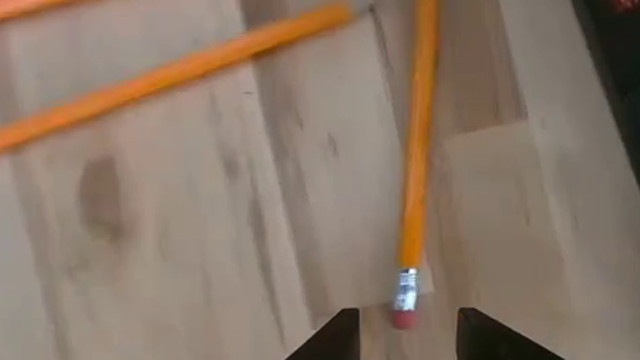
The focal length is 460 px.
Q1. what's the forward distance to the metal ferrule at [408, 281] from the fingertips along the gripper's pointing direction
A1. Approximately 1.7 inches

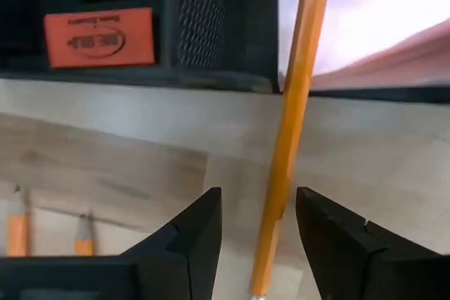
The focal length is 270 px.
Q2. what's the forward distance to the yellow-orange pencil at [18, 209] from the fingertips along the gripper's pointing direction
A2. Approximately 0.7 inches

